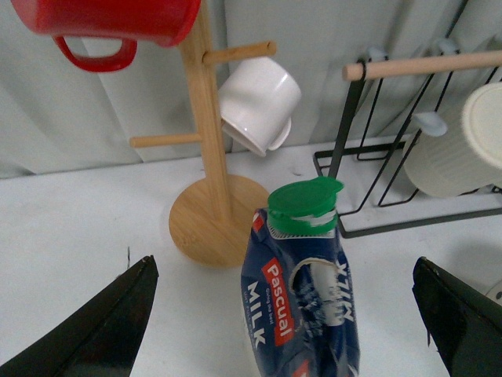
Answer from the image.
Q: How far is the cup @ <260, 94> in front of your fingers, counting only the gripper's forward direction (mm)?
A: Approximately 192 millimetres
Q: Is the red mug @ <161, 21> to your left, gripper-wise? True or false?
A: True
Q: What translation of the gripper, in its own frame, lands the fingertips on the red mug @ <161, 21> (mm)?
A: Left 53 millimetres, then up 66 millimetres, then forward 97 millimetres
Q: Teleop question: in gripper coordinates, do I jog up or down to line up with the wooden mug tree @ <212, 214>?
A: Down
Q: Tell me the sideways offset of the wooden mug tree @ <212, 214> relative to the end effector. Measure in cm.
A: Left 5.4 centimetres
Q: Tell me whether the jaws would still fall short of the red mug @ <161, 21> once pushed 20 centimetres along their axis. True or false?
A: False
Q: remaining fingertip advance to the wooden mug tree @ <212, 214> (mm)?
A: Approximately 228 millimetres
